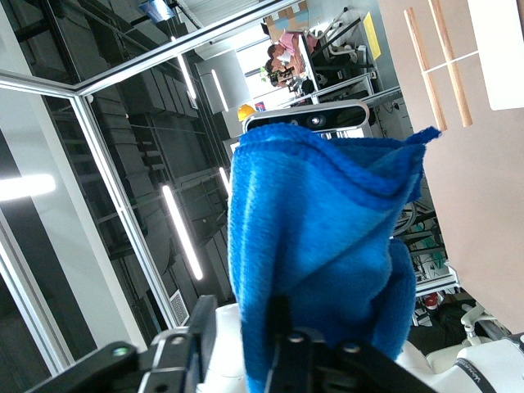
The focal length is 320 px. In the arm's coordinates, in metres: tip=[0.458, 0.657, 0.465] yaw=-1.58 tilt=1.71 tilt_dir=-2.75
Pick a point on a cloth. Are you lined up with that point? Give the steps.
Cloth: pixel (327, 245)
Going straight down, the gripper lands: right of the image
Gap right in the image ~ -0.041 m
Gap up in the image ~ 0.015 m
Image right, in the arm's axes = (cos(yaw), sin(yaw)) = (cos(-1.58), sin(-1.58)) = (-0.009, -1.000)
Image up, in the arm's axes = (-sin(yaw), cos(yaw)) = (1.000, -0.009)
Move = gap right * image right + gap up * image up = -0.041 * (-0.009, -1.000) + 0.015 * (1.000, -0.009) = (0.015, 0.041) m
Goal = tip + move = (0.458, 0.657) + (0.015, 0.041) = (0.473, 0.698) m
Length of the move = sqrt(0.015**2 + 0.041**2) = 0.044 m
Lined up (within 0.02 m)? 0.044 >= 0.02, so no
